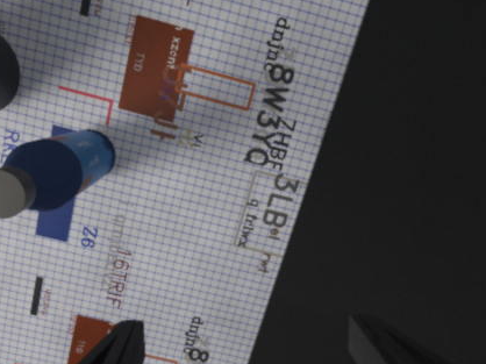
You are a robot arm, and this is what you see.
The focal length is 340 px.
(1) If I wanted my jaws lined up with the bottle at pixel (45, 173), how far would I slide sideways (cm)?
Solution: left 11.9 cm
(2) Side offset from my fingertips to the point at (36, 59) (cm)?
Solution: left 17.9 cm
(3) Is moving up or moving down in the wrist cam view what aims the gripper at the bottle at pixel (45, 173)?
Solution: up
